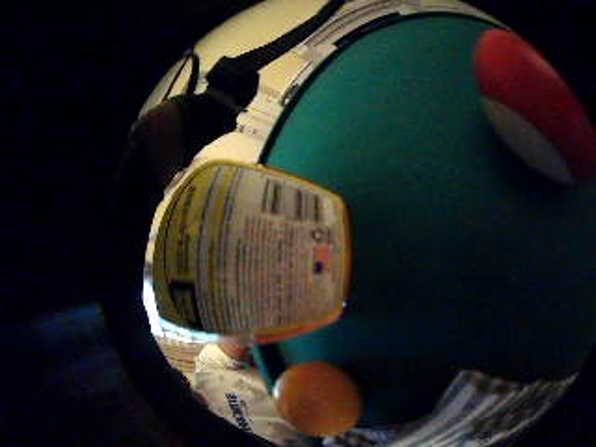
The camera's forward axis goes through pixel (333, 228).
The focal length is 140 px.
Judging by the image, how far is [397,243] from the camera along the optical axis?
7.6 centimetres

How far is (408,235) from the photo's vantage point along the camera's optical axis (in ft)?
0.234

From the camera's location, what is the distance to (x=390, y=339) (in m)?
0.066

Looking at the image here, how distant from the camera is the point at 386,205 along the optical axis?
0.280 ft

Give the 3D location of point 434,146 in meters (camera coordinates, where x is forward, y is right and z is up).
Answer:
(0.062, 0.059, 0.048)

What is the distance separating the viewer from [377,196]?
0.302 feet

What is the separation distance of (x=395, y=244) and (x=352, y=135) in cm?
11.4

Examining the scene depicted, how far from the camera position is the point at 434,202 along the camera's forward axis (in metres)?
0.062

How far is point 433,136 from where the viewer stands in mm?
63

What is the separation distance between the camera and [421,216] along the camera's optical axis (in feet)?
0.220

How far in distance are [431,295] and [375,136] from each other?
0.118 m

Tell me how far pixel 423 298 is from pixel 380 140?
0.365ft

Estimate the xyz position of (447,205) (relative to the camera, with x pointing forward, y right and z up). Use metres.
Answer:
(0.056, 0.056, 0.011)

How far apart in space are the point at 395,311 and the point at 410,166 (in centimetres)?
8.6

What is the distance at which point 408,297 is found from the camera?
6.5 cm

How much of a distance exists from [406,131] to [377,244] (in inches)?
3.22

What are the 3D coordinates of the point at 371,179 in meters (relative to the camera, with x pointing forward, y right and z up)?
(0.098, 0.028, 0.036)

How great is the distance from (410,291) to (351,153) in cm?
12.0
